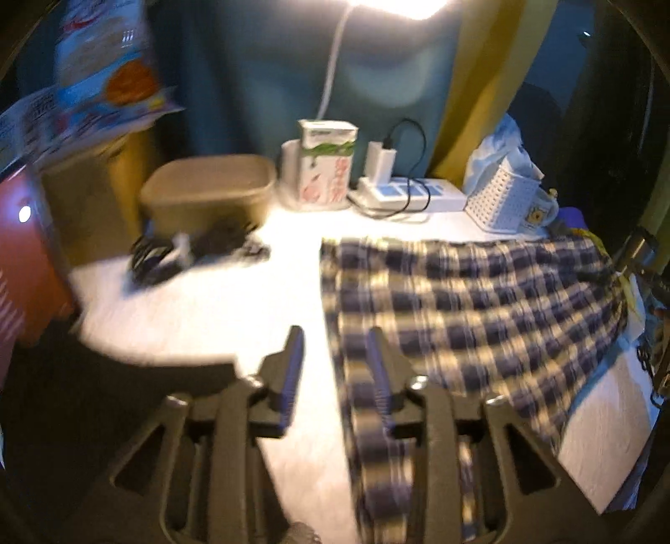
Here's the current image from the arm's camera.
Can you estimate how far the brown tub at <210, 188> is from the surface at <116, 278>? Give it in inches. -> 6.0 in
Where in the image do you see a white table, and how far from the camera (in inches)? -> <210, 301>, 8.6 in
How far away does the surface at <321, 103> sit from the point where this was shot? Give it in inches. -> 10.9 in
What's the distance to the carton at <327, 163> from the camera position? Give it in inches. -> 11.1 in
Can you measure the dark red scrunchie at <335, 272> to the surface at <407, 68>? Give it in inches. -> no dark red scrunchie in this image
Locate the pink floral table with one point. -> not in view
